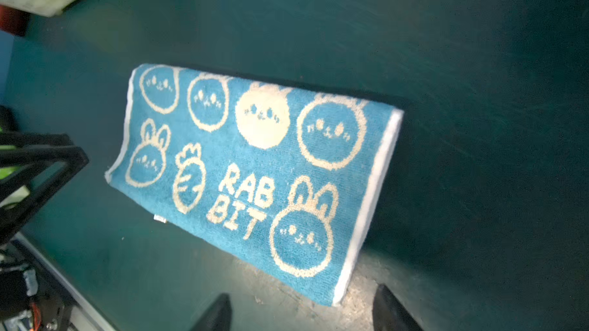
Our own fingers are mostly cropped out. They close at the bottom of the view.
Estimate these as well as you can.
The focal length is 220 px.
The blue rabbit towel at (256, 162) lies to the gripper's left.
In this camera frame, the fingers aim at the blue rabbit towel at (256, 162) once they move up.
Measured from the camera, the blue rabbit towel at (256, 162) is one hundred sixty-two millimetres away.
